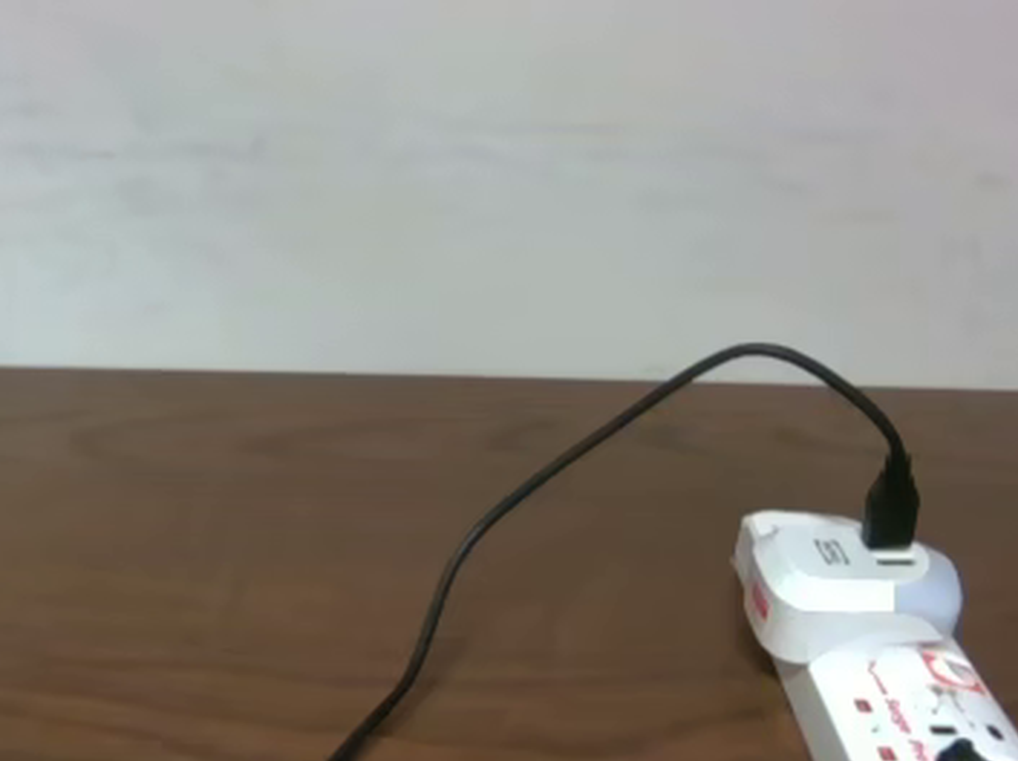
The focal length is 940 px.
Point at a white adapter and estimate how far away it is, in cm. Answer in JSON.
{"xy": [852, 606], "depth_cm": 32.5}
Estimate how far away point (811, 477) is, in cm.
50.6
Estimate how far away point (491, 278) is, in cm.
58.6
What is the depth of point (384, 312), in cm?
60.1
